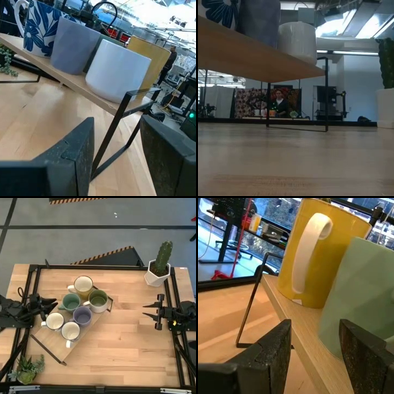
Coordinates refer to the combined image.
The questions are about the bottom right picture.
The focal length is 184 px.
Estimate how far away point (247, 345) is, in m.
0.346
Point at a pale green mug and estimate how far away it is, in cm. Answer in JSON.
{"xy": [381, 303], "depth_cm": 13.3}
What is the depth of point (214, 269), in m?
2.913
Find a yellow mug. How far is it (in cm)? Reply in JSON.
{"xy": [321, 252], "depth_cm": 20.2}
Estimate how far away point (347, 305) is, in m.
0.154
